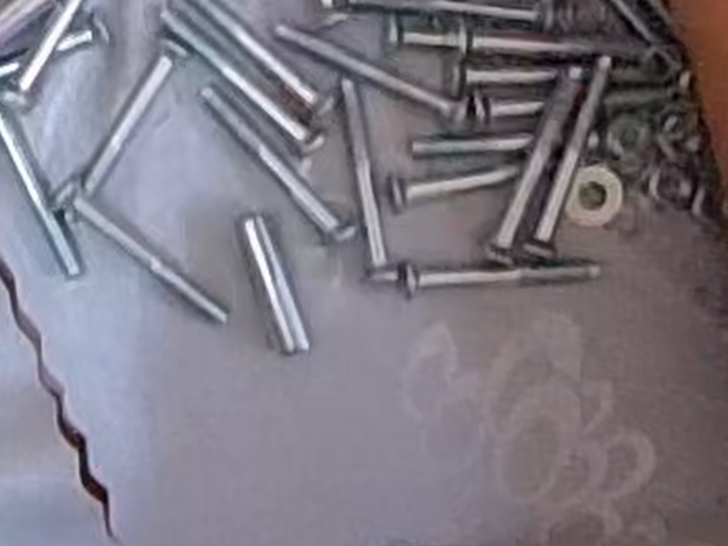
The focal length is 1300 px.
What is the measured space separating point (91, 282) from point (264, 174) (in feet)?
0.183

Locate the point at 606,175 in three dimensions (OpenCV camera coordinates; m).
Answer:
(0.067, -0.027, 0.368)

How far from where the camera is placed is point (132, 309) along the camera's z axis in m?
0.353

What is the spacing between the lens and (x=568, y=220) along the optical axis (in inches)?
14.45

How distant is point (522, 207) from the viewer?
1.170 feet

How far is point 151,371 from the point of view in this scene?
355 mm

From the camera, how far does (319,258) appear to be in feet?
1.179

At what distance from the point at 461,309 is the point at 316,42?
3.31 inches

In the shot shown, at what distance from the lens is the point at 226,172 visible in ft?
1.160

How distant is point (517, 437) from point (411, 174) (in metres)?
0.081

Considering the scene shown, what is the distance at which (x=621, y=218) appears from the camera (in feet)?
1.213

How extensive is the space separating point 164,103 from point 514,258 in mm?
104

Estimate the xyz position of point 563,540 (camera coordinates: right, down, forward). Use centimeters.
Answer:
(5.7, 7.7, 38.0)

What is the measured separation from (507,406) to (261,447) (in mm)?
70

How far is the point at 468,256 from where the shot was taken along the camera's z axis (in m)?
0.361

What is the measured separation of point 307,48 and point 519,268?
0.083m

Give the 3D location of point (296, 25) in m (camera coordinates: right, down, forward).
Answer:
(-0.018, -0.067, 0.351)

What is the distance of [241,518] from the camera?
36.3cm
